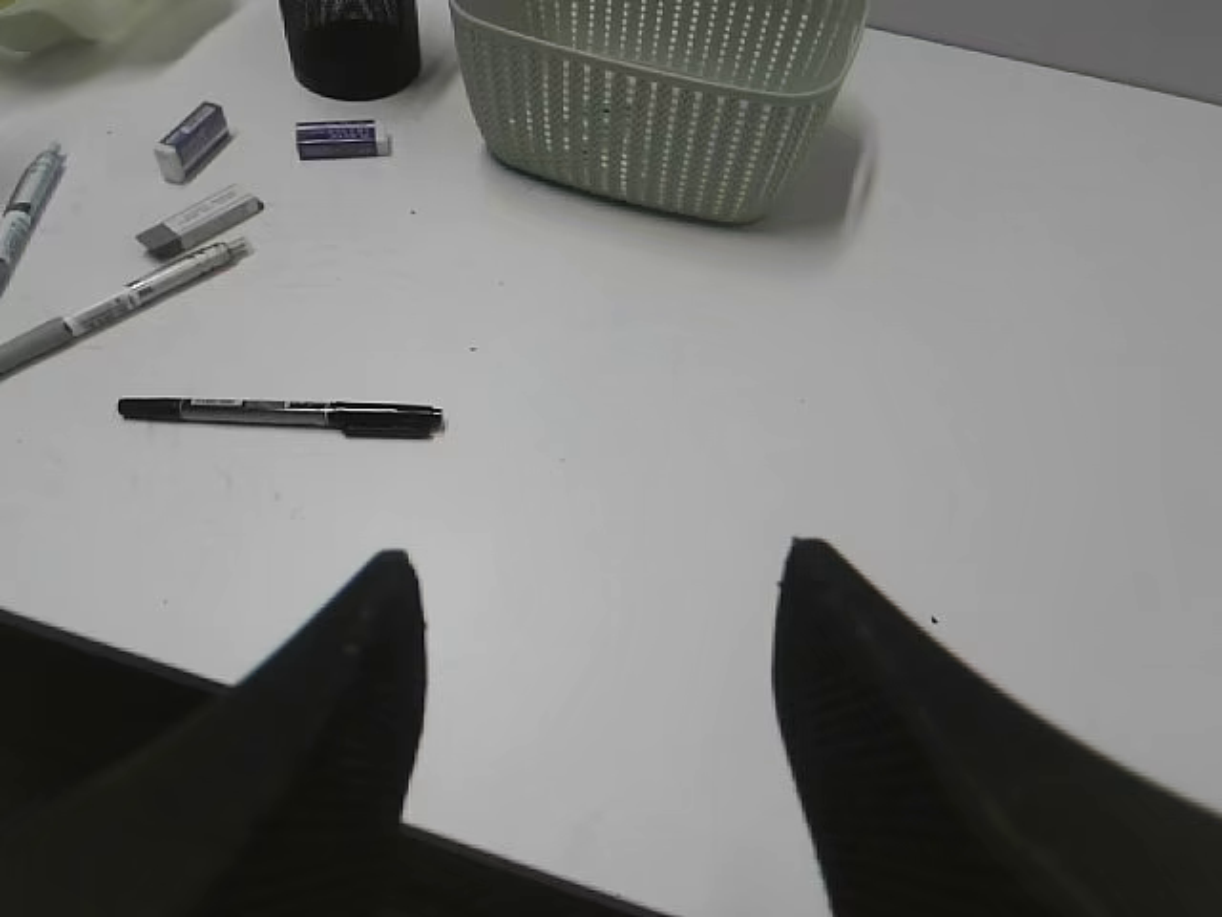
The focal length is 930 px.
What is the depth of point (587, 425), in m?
0.421
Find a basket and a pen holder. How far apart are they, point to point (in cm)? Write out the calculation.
Basket: at (650, 98), depth ~ 45.1 cm
Pen holder: at (348, 39), depth ~ 53.1 cm
Offset in the image plane ~ 17.8 cm
Depth offset = 53.1 - 45.1 = 8.0 cm
Straight-line distance = sqrt(offset in the image plane**2 + depth offset**2) = sqrt(17.8**2 + 8.0**2) = 19.5 cm
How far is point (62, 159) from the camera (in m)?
0.503
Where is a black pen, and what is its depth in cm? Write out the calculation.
Pixel: (279, 409)
Edges: (119, 412), (443, 423)
Apparent size = sqrt((443 - 119)**2 + (423 - 412)**2) = 324 px
Actual size ~ 13.7 cm
Distance from the camera = focal length * actual size / apparent size = 930 * 13.7 / 324 = 39.3 cm
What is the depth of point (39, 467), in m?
0.389
